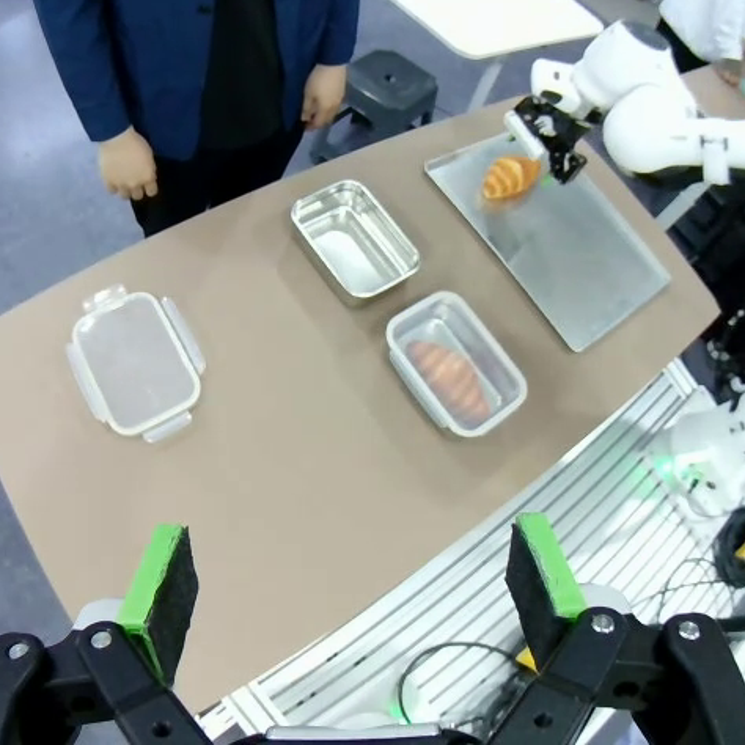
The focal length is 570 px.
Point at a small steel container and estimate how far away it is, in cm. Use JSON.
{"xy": [360, 250], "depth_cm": 84.8}
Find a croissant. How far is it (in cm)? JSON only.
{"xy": [511, 175], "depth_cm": 90.7}
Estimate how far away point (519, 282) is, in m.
0.874
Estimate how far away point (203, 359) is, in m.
0.741
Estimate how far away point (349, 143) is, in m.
2.014
